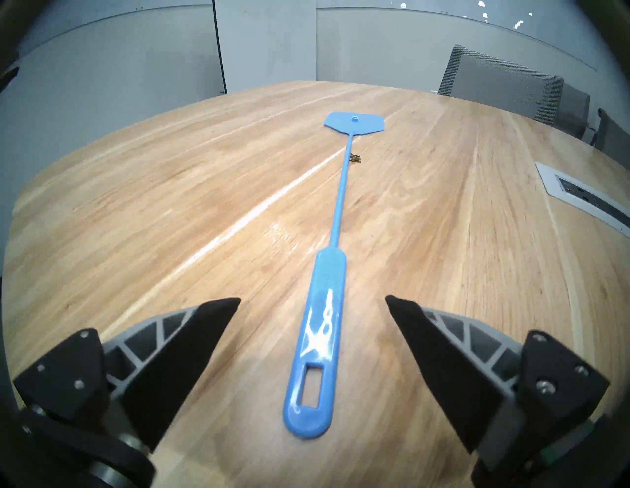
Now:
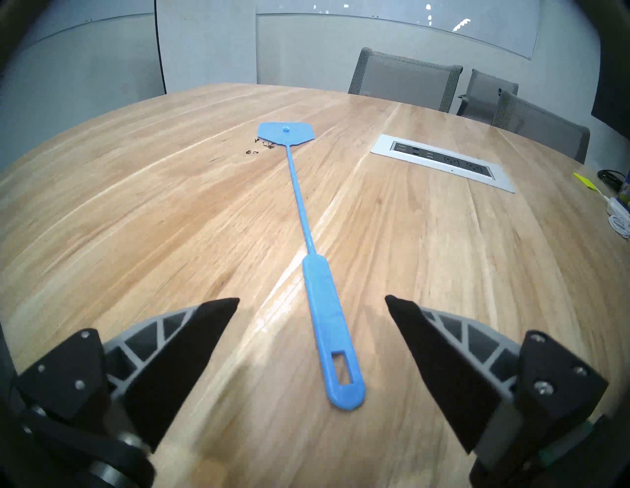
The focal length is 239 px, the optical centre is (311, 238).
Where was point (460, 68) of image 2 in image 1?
[560, 79]
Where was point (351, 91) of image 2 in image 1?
[440, 91]
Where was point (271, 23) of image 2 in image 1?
[332, 17]
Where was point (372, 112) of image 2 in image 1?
[497, 125]
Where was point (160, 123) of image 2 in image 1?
[248, 129]
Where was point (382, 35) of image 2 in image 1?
[452, 32]
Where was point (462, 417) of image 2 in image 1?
on the gripper
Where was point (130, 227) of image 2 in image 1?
[280, 365]
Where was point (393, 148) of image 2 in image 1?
[562, 187]
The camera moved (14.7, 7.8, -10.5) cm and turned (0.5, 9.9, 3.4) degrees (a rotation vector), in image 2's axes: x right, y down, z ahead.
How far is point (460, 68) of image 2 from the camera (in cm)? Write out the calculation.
Match in image 1: (560, 79)
Lens distortion: too large to triangulate
Estimated depth: about 81.1 cm
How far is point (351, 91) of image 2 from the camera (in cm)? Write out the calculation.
Match in image 1: (440, 91)
Lens distortion: too large to triangulate
Estimated depth: about 106.6 cm
